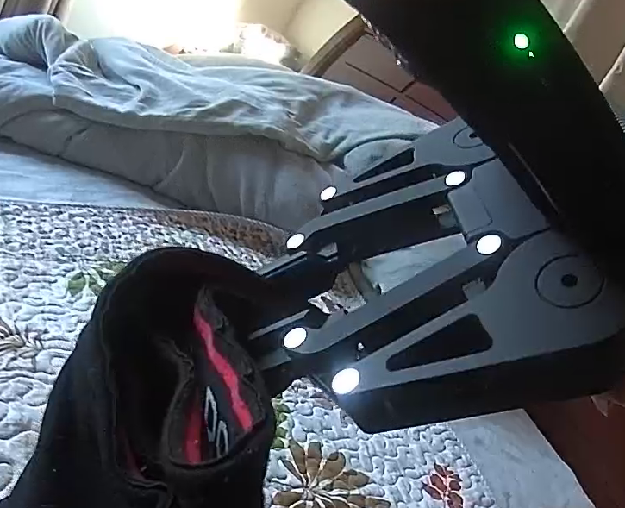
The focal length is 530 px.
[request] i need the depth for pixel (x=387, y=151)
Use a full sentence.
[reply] Pixel (x=387, y=151) sits 103.4 cm from the camera.
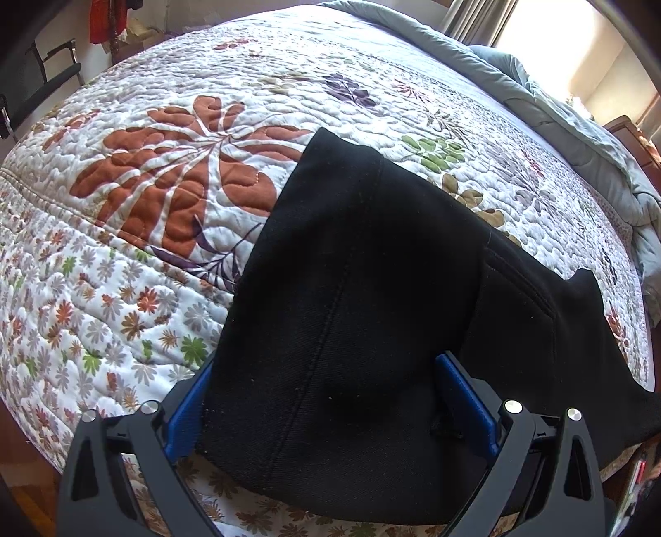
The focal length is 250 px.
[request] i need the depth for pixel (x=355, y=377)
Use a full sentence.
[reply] Pixel (x=355, y=377) sits 8.8 cm from the camera.
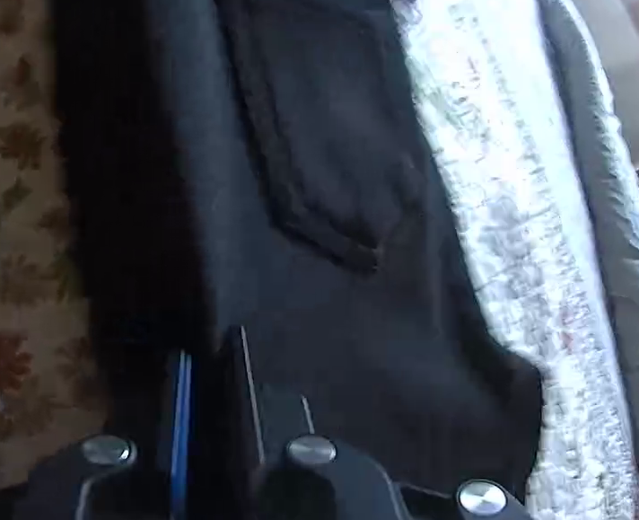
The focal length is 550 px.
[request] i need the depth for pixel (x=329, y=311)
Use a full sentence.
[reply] Pixel (x=329, y=311) sits 15.8 cm from the camera.
